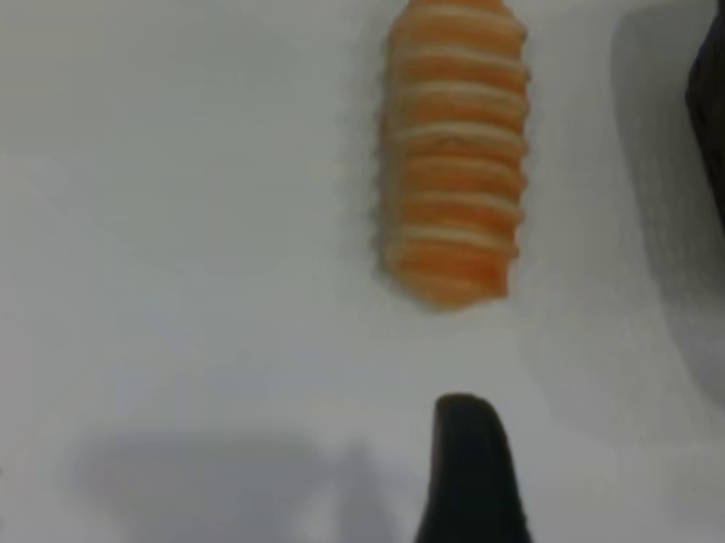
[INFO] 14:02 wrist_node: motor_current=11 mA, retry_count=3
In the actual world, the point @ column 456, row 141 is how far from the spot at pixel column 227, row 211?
10.8 centimeters

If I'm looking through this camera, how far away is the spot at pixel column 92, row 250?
42.6 centimeters

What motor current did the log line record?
The log line recorded a motor current of 11 mA.

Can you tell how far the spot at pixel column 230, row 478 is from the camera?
41.0 centimeters

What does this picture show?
It shows an orange object with pale stripes across its ridges on a white surface, with dark shapes coming in from the edges.

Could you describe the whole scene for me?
An orange, ridged object with pale stripes lies on a plain white surface. Dark shapes, probably parts of a gripper, reach in from the bottom and right edges. Soft grey shadows fall across the surface, and the picture is a bit blurry.

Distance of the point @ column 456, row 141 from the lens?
41.7 centimeters

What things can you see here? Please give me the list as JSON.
["orange ridged object with pale stripes", "white surface", "dark finger-like shape at the bottom edge", "dark shape at the right edge", "soft grey shadows"]

